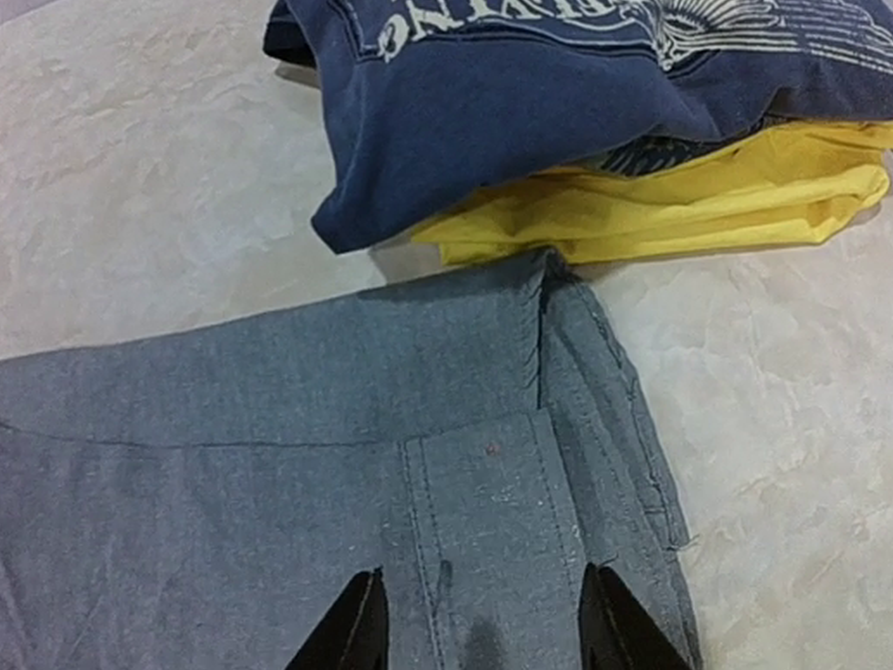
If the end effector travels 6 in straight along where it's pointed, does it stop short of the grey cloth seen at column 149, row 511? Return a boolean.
false
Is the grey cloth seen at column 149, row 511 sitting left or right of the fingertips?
left
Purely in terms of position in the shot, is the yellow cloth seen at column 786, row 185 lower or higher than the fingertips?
higher
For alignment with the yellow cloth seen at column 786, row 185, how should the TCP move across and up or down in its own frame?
132 mm to the right, 35 mm up
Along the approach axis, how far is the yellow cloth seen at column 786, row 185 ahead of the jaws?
~160 mm
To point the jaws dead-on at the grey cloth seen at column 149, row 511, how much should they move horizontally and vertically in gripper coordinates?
119 mm to the left, 60 mm down
